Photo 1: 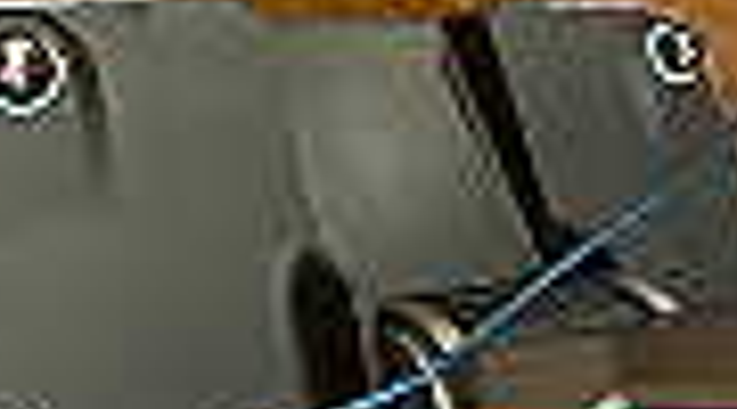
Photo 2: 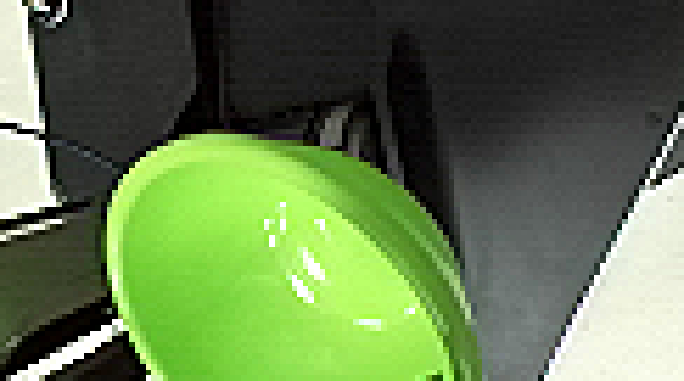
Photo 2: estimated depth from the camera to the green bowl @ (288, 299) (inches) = 7.4
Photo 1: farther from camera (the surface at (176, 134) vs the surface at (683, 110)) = surface at (683, 110)
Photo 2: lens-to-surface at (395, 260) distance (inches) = 5.7
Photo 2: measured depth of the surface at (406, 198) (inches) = 6.4
